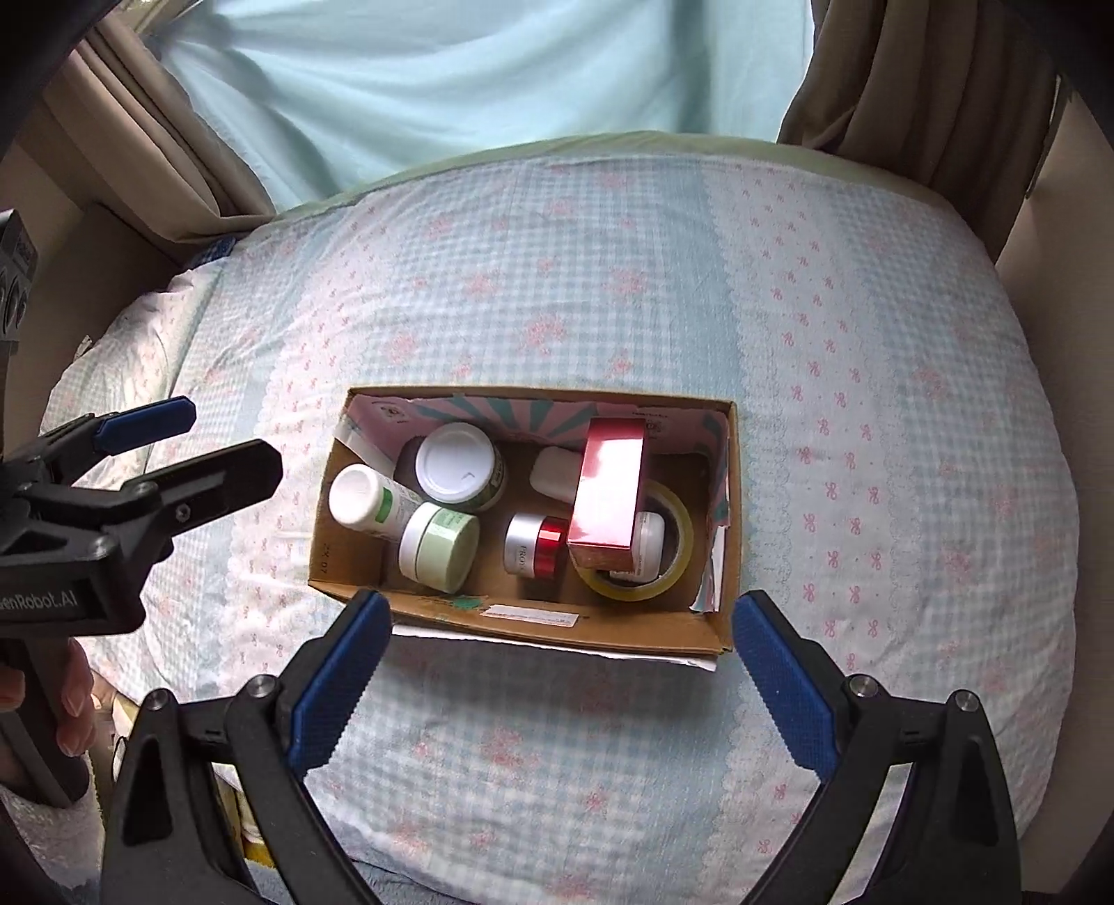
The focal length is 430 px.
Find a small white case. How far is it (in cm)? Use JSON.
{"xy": [553, 474], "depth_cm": 36.0}
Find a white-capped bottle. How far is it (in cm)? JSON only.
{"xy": [363, 496], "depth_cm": 28.6}
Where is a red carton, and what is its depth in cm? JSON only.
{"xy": [608, 491], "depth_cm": 27.1}
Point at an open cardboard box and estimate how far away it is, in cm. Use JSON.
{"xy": [613, 630], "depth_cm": 26.5}
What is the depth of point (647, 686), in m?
0.31
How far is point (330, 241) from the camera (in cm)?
55.7
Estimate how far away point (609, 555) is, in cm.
26.3
